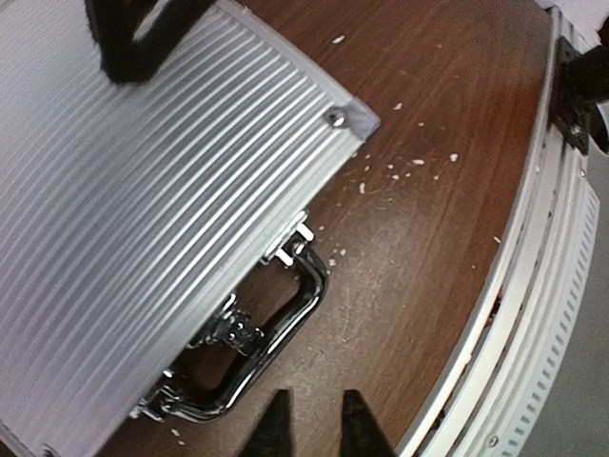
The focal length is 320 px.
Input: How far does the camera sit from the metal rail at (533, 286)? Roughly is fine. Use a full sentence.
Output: The metal rail at (533, 286) sits 216 millimetres from the camera.
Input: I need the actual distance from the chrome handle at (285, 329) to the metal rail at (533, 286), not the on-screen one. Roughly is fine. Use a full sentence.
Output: From the chrome handle at (285, 329) to the metal rail at (533, 286) it is 201 millimetres.
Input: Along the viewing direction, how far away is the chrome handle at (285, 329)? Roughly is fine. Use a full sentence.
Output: The scene depth at the chrome handle at (285, 329) is 157 millimetres.
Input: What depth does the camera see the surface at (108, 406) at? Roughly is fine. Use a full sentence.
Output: Along the camera's viewing axis, the surface at (108, 406) is 83 millimetres out.
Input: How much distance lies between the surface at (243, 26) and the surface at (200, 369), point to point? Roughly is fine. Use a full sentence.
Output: A string stretched from the surface at (243, 26) to the surface at (200, 369) would measure 163 millimetres.
